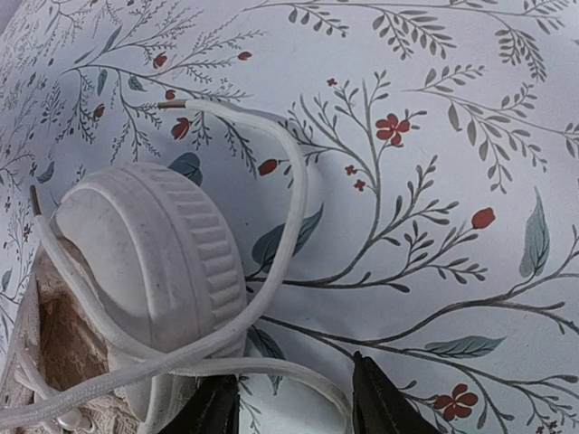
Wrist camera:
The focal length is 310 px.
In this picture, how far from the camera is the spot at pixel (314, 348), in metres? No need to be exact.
0.11 metres

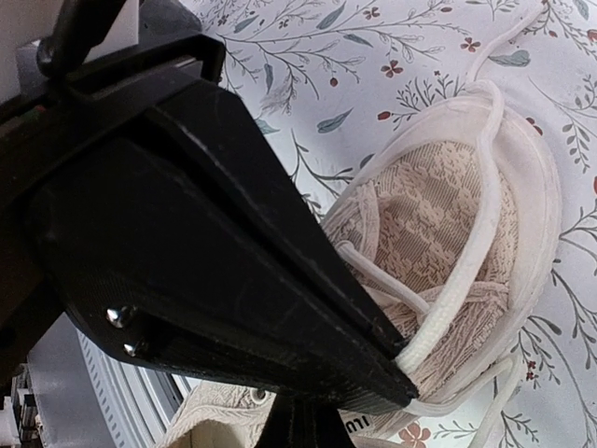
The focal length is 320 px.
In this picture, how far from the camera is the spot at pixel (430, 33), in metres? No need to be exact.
0.17 metres

